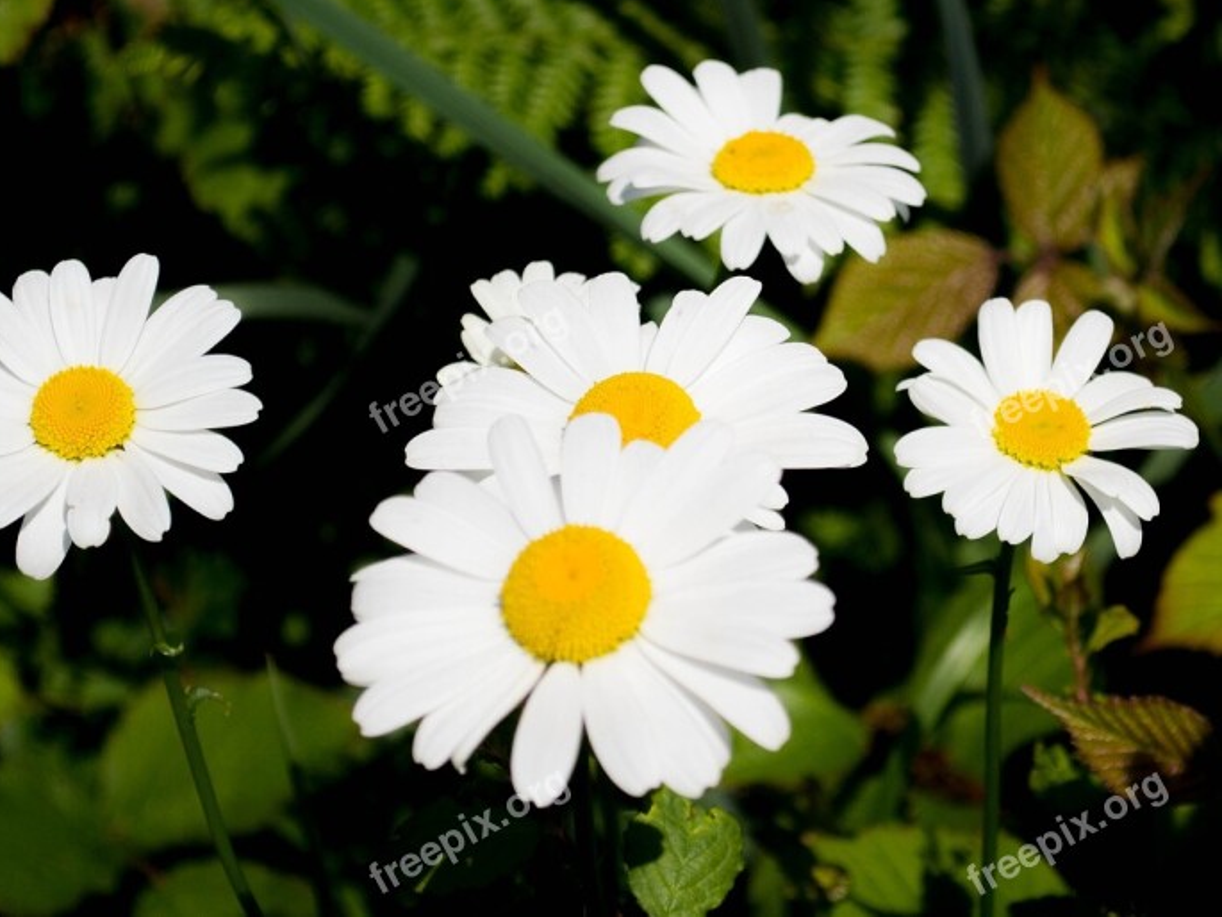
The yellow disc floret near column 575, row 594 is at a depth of 20.4 cm.
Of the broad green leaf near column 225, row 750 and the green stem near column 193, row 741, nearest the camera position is the green stem.
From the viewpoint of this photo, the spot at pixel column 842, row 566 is 39.8 cm away.
